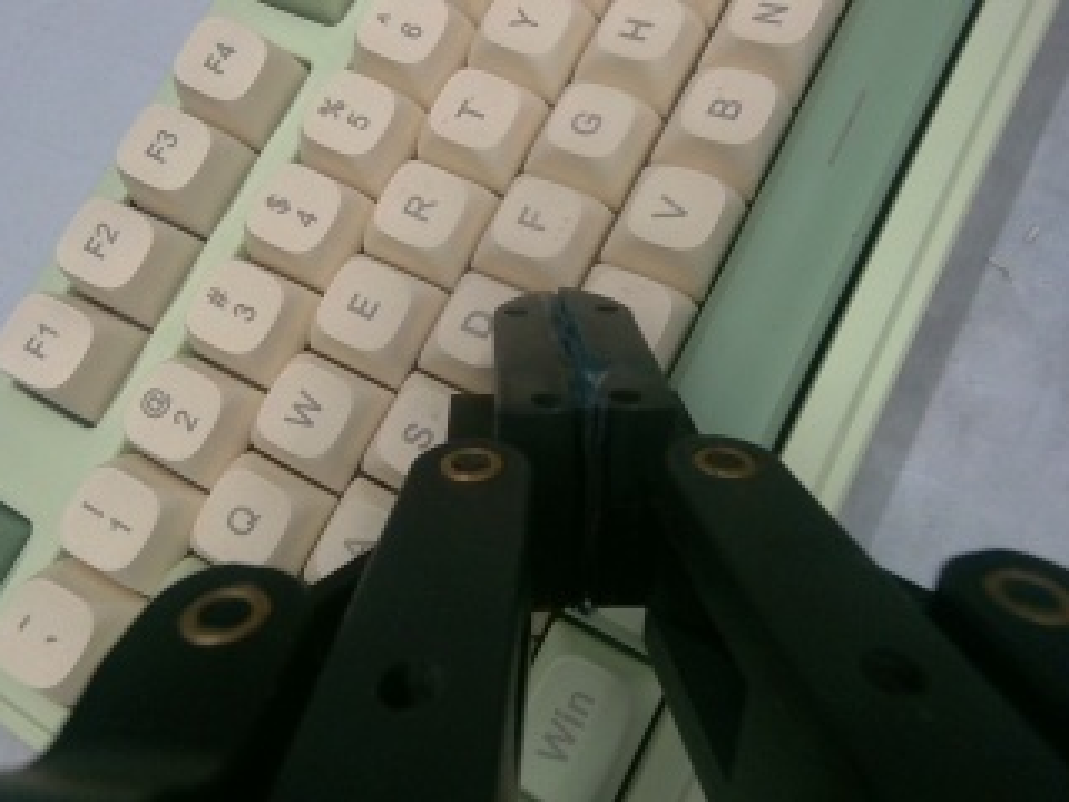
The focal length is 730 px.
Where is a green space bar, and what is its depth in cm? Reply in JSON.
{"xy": [810, 225], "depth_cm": 10.6}
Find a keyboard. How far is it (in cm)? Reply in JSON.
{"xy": [402, 158], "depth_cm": 12.3}
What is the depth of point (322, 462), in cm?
11.0
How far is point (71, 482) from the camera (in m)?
0.121
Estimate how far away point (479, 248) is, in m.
0.116
